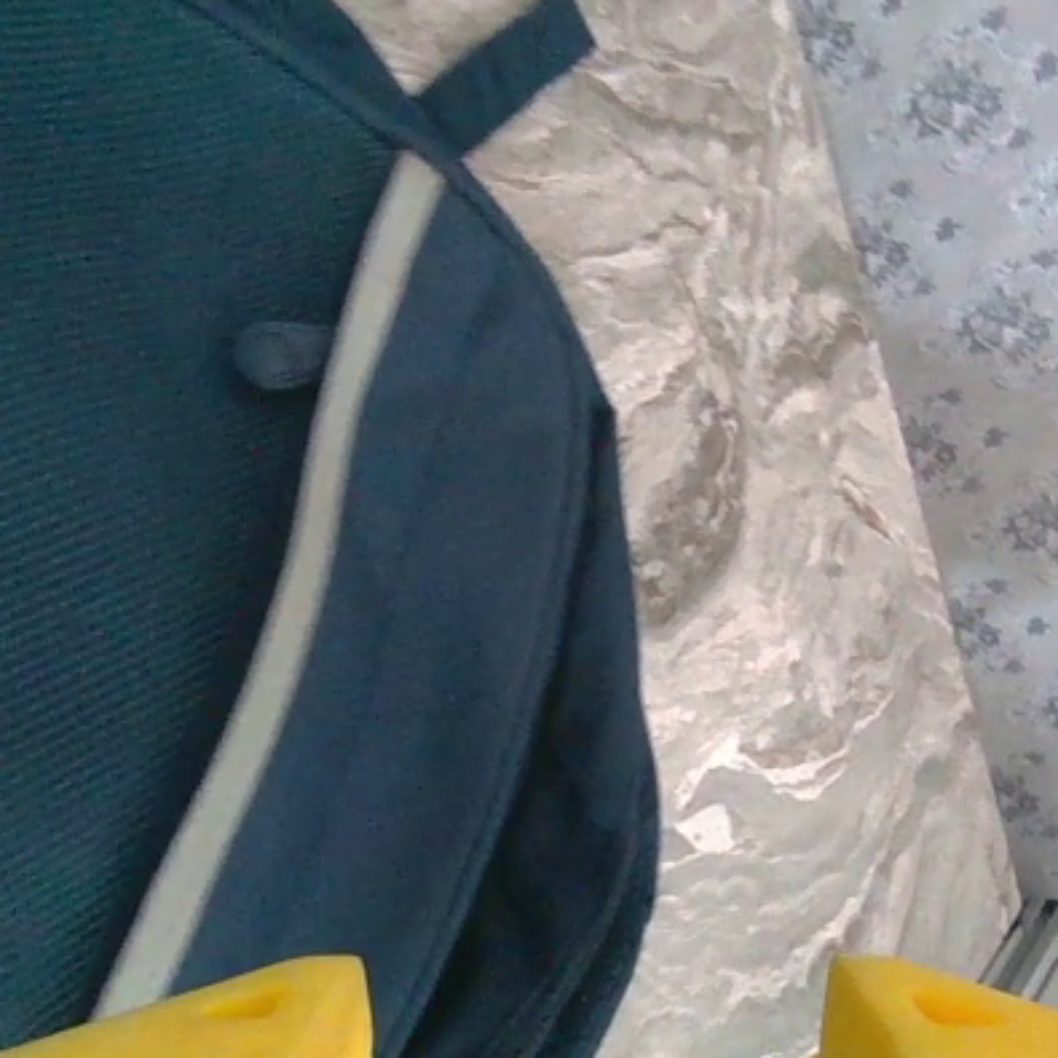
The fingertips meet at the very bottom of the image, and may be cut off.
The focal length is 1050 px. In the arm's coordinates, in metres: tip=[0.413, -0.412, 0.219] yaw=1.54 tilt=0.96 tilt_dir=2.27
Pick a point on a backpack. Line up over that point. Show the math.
Backpack: at (178, 644)
Spot straight below the gripper: (40, 881)
Gap right in the image ≈ 0.023 m
Gap up in the image ≈ 0.043 m
Image right, in the arm's axes = (cos(yaw), sin(yaw)) = (cos(1.54), sin(1.54)) = (0.031, 1.000)
Image up, in the arm's axes = (-sin(yaw), cos(yaw)) = (-1.000, 0.031)
Move = gap right × image right + gap up × image up = 0.023 × (0.031, 1.000) + 0.043 × (-1.000, 0.031) = (-0.042, 0.024) m
Goal = tip + move = (0.413, -0.412) + (-0.042, 0.024) = (0.371, -0.388) m
Distance to move = √((-0.042)² + 0.024²) = 0.048 m
Lined up before the move (within 0.02 m)? 0.048 ≥ 0.02, so no
